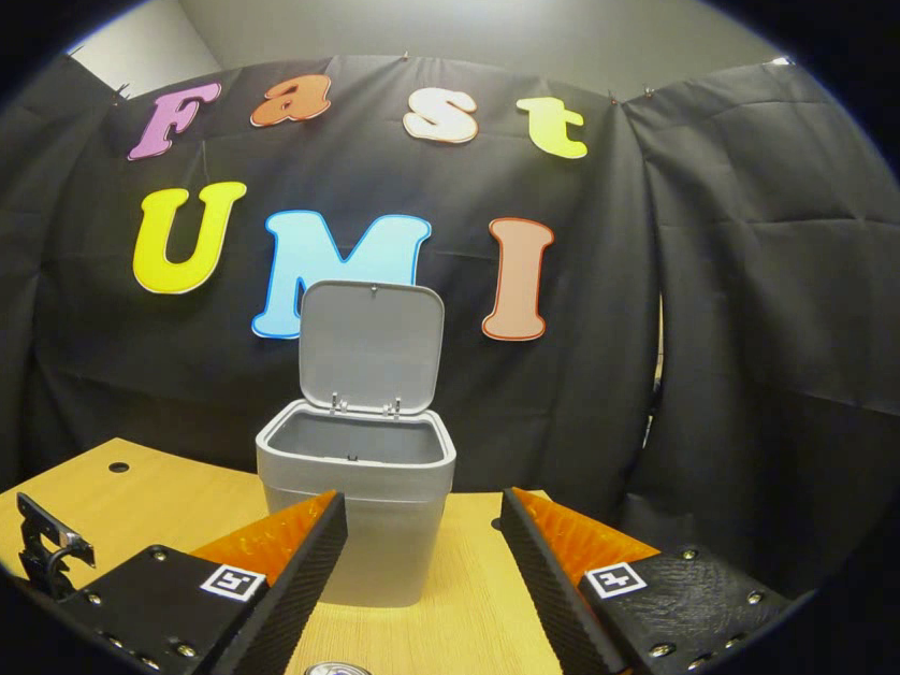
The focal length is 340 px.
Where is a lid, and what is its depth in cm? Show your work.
Pixel: (368, 320)
Edges: (299, 342), (440, 351)
Size in the image = sqrt((440 - 299)^2 + (351 - 342)^2) = 141 px
Actual size ≈ 19.1 cm
Distance = focal length * actual size / size in the image = 340 * 19.1 / 141 = 46.1 cm
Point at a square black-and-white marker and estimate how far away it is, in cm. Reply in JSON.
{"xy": [617, 578], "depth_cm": 6.0}
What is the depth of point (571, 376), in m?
0.741
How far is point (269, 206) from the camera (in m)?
0.630
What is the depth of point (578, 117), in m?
0.677
